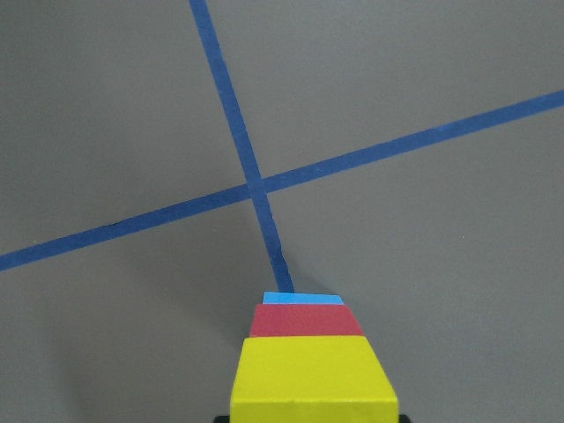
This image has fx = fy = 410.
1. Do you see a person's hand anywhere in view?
No, there is no hand in view.
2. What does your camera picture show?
It shows yellow, red and blue blocks, apparently stacked, above a grey surface marked with crossing blue lines.
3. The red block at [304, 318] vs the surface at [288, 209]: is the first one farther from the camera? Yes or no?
no
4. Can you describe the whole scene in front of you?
A plain grey surface is crossed by two dark blue lines that meet at roughly a right angle. At the bottom of the view, a yellow block is in front of a red one, with a bit of a lighter blue one showing beyond them. Small dark parts, probably the gripper's, show at the bottom edge on both sides of the yellow block.
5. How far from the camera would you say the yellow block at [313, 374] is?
14.6 cm
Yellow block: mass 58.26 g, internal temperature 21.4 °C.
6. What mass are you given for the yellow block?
58.26 g
